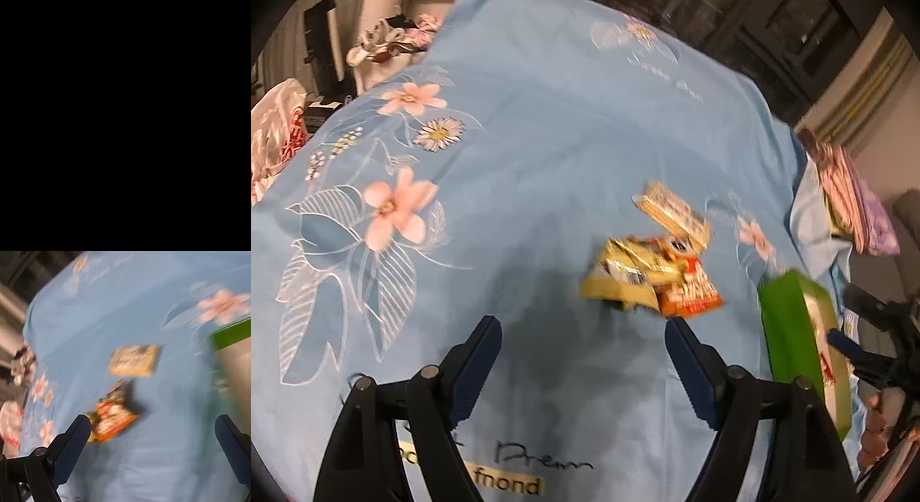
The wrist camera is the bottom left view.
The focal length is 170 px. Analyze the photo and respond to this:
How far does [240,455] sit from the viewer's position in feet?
0.206

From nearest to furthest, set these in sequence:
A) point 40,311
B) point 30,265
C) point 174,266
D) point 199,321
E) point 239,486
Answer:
point 239,486 → point 199,321 → point 174,266 → point 40,311 → point 30,265

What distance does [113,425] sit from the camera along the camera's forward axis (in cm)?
24.5

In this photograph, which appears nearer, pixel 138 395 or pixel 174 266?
pixel 138 395

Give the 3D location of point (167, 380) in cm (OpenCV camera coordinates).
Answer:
(6.7, 0.7, 26.6)

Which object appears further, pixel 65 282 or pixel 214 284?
pixel 65 282

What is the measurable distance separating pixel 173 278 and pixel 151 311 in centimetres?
12.6

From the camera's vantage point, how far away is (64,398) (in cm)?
42.8

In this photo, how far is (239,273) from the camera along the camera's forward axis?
0.261m

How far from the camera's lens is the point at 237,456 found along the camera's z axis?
6.6 cm

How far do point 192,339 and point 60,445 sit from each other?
0.854 ft

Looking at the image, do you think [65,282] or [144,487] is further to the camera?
[65,282]

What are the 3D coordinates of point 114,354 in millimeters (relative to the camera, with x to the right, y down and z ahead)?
(-23, -45, 355)

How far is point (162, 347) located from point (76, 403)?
0.763ft

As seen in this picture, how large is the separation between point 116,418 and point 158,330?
19.5cm

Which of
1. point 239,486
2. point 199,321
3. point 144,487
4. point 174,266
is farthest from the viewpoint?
point 174,266

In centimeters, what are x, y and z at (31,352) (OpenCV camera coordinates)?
(-45.9, -11.0, 72.7)

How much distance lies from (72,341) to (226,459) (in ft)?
1.783

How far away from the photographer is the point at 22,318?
1162mm

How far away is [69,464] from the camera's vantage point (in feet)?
0.266

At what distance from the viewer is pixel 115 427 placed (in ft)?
0.796

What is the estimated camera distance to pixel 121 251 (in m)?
0.399

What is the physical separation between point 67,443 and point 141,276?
1.522 ft
